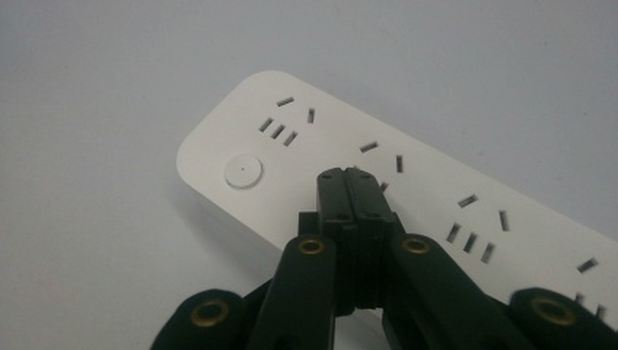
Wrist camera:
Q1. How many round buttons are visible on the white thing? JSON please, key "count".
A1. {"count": 1}

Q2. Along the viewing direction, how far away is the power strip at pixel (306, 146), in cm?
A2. 12.8

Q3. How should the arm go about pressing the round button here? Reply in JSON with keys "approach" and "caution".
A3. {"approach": "keep the jaws closed, centre the tips over the button and push straight down gently", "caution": "stay clear of the socket slots and stop once the button gives"}

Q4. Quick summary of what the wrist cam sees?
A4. A dark gripper with its jaws closed is over a white power strip on a plain pale grey surface.

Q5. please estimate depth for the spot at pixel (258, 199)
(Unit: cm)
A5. 11.8

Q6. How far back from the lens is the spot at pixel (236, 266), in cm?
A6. 13.8

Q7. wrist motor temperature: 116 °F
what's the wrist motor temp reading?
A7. 116 °F

